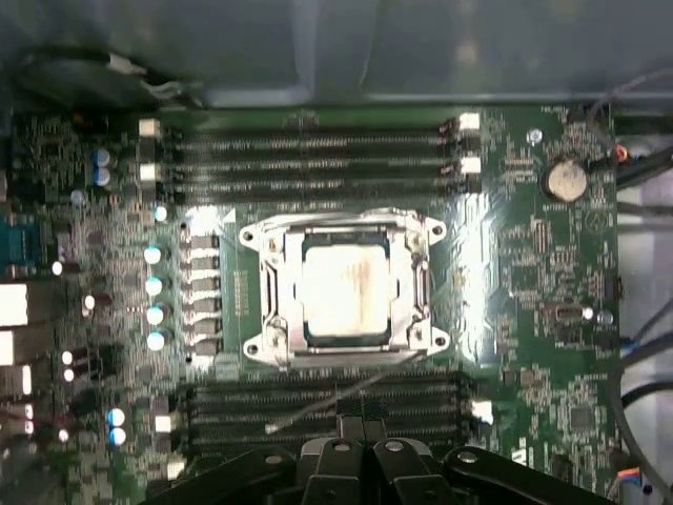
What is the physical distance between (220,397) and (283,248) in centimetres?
8.1

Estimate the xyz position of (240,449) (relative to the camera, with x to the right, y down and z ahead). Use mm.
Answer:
(-48, 95, 205)

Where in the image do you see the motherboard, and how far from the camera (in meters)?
(526, 274), 0.216 meters

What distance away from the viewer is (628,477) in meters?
0.22

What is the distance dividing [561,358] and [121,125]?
256mm

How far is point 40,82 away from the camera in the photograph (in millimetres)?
167

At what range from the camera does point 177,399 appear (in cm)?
19.5

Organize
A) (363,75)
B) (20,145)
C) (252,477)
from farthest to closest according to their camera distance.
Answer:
(20,145) > (363,75) > (252,477)

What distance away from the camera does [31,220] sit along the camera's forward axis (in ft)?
0.67

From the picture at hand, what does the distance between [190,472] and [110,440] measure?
42 millimetres

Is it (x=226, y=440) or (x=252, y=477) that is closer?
(x=252, y=477)

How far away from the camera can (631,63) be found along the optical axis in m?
0.17

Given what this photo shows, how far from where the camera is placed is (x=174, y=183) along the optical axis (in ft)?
0.66

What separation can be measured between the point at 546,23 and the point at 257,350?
0.18 meters

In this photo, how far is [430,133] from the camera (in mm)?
210

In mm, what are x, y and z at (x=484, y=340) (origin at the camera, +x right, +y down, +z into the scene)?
(77, 43, 216)

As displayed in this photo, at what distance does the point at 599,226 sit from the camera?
0.22 metres

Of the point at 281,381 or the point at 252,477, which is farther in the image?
the point at 281,381
